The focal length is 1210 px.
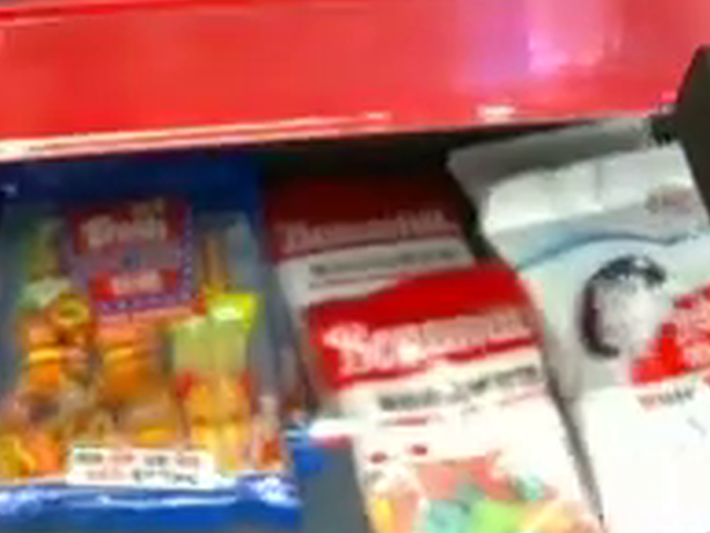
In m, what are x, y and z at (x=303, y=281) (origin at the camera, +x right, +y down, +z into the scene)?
(-0.033, 0.009, 0.716)

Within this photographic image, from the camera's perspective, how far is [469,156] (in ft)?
2.597

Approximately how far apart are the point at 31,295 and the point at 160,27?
16.14 inches

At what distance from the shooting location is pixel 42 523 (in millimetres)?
618

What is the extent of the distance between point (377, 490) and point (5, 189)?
0.915ft

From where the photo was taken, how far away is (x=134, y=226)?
0.703 metres

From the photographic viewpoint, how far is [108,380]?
64.6cm

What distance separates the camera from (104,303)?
67.0 cm

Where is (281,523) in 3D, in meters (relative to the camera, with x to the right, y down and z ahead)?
(-0.041, 0.133, 0.643)

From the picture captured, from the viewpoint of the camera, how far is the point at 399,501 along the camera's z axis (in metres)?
0.652

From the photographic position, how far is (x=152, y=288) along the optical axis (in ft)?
2.239

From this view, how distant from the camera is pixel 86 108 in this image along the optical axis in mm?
291

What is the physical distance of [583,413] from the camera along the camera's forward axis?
0.695 m

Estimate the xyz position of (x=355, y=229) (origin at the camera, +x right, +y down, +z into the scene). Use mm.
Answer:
(-3, -23, 758)

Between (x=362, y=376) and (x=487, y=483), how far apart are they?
0.083 meters

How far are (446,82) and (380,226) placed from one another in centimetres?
44.2

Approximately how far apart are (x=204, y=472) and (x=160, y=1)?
0.383 m
